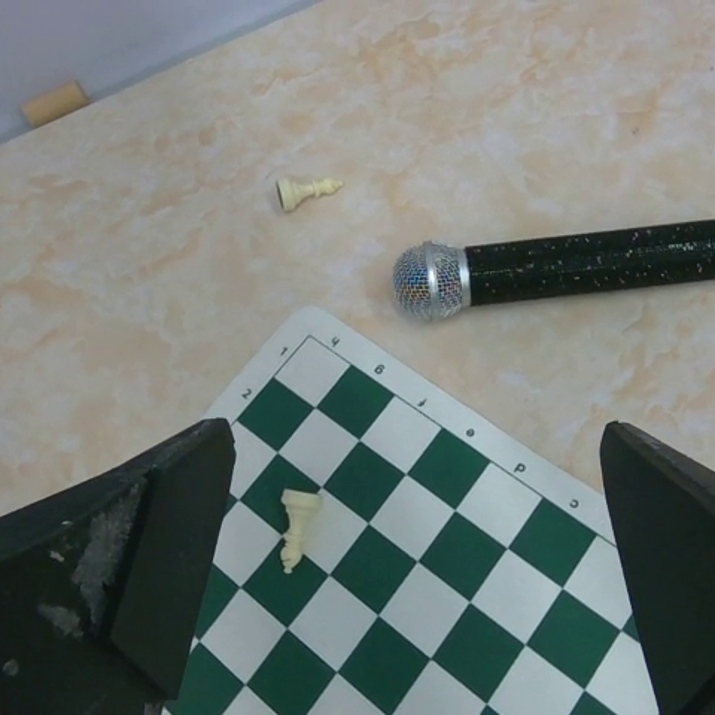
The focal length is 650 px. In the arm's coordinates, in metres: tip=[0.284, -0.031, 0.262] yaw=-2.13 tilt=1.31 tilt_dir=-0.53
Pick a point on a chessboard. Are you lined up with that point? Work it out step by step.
Chessboard: at (446, 611)
Spot straight below the gripper: (465, 573)
Offset right in the picture ~ -0.011 m
Offset up in the picture ~ -0.020 m
Picture right, in the arm's axes = (cos(yaw), sin(yaw)) = (cos(-2.13), sin(-2.13)) = (-0.531, -0.848)
Picture up, in the arm's axes = (-sin(yaw), cos(yaw)) = (0.848, -0.531)
Move = offset right * picture right + offset up * picture up = -0.011 * (-0.531, -0.848) + (-0.020) * (0.848, -0.531) = (-0.011, 0.020) m
Goal = tip + move = (0.284, -0.031) + (-0.011, 0.020) = (0.273, -0.011) m
Distance to move = sqrt((-0.011)**2 + 0.020**2) = 0.023 m
Lined up (within 0.02 m)? 0.023 >= 0.02, so no
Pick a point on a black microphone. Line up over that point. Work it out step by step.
Black microphone: at (450, 279)
Spot straight below the gripper: (465, 573)
Offset right in the picture ~ 0.000 m
Offset up in the picture ~ 0.166 m
Picture right, in the arm's axes = (cos(yaw), sin(yaw)) = (cos(-2.13), sin(-2.13)) = (-0.531, -0.848)
Picture up, in the arm's axes = (-sin(yaw), cos(yaw)) = (0.848, -0.531)
Move = offset right * picture right + offset up * picture up = 0.000 * (-0.531, -0.848) + 0.166 * (0.848, -0.531) = (0.141, -0.088) m
Goal = tip + move = (0.284, -0.031) + (0.141, -0.088) = (0.425, -0.119) m
Distance to move = sqrt(0.141**2 + (-0.088)**2) = 0.166 m
Lined up to begin with (within 0.02 m)? 0.166 >= 0.02, so no
